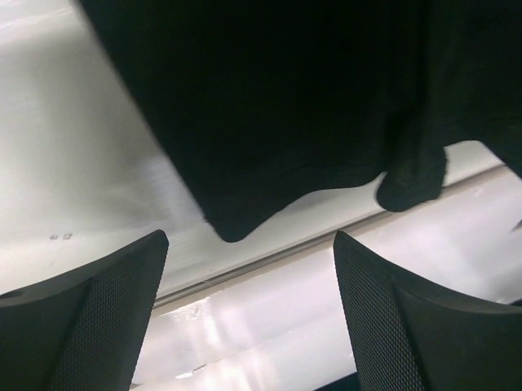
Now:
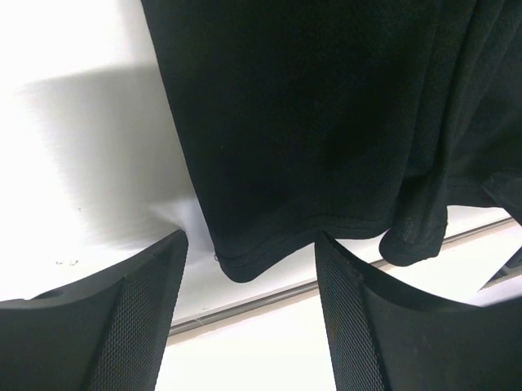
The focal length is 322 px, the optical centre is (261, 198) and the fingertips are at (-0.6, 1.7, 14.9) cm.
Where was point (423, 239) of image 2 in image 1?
[419, 181]
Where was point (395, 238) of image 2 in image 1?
[388, 183]
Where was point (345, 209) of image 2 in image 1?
[330, 157]
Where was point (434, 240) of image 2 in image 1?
[432, 181]
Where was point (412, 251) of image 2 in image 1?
[408, 194]
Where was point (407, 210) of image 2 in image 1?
[398, 151]
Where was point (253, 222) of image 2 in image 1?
[237, 180]
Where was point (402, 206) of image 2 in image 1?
[391, 148]
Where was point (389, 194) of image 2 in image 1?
[375, 134]
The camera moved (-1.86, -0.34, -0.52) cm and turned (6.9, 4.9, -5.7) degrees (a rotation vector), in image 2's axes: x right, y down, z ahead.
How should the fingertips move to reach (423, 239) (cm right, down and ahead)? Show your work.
In image 1: (419, 181)
Lens distortion: small
Without the rotation = (419, 181) rotated by (-6.9, -4.9, 5.7) degrees = (386, 234)
Shift in x = 386 - 423 = -37 px
Pixels from centre = 386 - 261 = 125 px
Depth = (focal length · move right - pixels from centre · move ahead) / shift = (322 · (-1.86) - 125 · (-0.52)) / (-37) = (-598.92 - (-65)) / (-37) = -533.92 / (-37) = 14.4 cm
Right of the camera ≈ 7.4 cm
Down from the camera ≈ 1.9 cm
From the fingertips = (right, down, depth) - fingertips = (7.4, 1.9, 14.4) - (-0.6, 1.7, 14.9) = (8.0, 0.2, -0.5) cm
Between the fingers? no
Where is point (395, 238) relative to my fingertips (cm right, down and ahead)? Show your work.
In image 1: (388, 183)
Lens distortion: small
Without the rotation = (388, 183) rotated by (-6.9, -4.9, 5.7) degrees = (357, 233)
Shift in x = 357 - 395 = -38 px
Pixels from centre = 357 - 261 = 96 px
Depth = (focal length · move right - pixels from centre · move ahead) / shift = (322 · (-1.86) - 96 · (-0.52)) / (-38) = (-598.92 - (-49.92)) / (-38) = -549 / (-38) = 14.4 cm
Right of the camera = (x - centre x) · depth / focal length = (395 - 261) · 14.4 / 322 = 6.0 cm
Down from the camera = (y - centre y) · depth / focal length = (238 - 198) · 14.4 / 322 = 1.8 cm
From the fingertips = (right, down, depth) - fingertips = (6.0, 1.8, 14.4) - (-0.6, 1.7, 14.9) = (6.6, 0.1, -0.5) cm
Between the fingers? no
